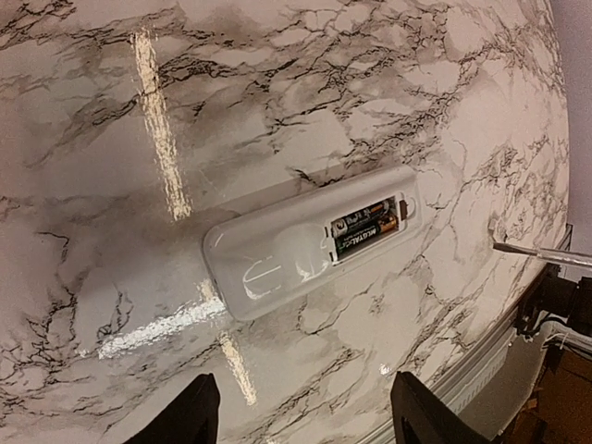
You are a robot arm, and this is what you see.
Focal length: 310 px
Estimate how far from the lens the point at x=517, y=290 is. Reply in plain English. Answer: The camera is 0.365 m from the point at x=517, y=290.
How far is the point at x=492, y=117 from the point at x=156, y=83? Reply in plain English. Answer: Best guess: 0.286 m.
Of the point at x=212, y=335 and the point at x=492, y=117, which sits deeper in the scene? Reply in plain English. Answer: I think the point at x=492, y=117.
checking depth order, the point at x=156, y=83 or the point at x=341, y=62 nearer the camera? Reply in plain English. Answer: The point at x=156, y=83 is closest.
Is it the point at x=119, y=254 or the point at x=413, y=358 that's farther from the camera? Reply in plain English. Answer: The point at x=413, y=358, it's more distant.
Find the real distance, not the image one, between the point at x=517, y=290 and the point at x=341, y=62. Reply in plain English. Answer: Best guess: 0.395 m.
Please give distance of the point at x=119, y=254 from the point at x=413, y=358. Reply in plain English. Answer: That's roughly 0.247 m.
